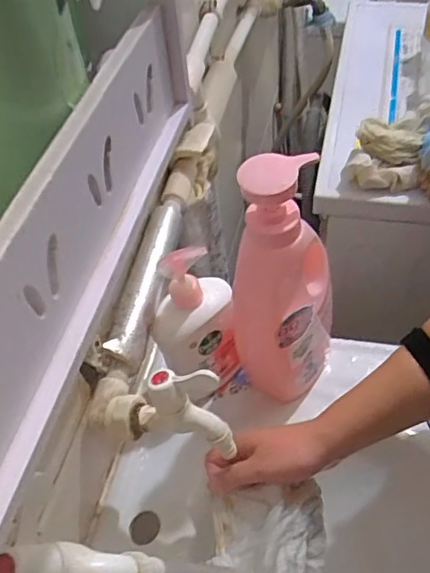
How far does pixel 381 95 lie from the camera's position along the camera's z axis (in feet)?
3.070

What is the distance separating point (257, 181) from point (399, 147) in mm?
357

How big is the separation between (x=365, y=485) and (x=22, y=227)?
0.551 m

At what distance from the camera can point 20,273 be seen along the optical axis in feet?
0.564

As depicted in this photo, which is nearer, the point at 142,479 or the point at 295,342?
the point at 295,342

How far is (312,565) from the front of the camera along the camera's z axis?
0.500 m

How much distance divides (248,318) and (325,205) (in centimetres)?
23.7

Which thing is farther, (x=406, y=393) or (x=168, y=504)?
(x=168, y=504)

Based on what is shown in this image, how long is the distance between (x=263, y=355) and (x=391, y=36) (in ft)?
2.415

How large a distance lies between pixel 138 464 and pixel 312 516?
0.650 ft

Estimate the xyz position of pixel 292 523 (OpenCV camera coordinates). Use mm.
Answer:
(70, 213, 477)

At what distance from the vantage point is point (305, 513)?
490 millimetres

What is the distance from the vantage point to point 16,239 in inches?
6.60

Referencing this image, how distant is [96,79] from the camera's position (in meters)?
0.218

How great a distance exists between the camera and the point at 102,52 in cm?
28.3

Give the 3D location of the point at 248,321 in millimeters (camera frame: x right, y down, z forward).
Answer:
(36, 36, 562)

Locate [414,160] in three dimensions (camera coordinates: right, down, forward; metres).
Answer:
(0.259, -0.164, 0.697)

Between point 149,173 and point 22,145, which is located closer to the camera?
point 22,145

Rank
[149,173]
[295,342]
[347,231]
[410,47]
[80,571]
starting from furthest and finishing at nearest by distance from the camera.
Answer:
1. [410,47]
2. [347,231]
3. [295,342]
4. [80,571]
5. [149,173]

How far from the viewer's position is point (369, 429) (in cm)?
46.3

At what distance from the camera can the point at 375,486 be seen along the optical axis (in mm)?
602

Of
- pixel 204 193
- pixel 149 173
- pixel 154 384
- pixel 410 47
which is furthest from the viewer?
pixel 410 47

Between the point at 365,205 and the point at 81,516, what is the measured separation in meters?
0.493
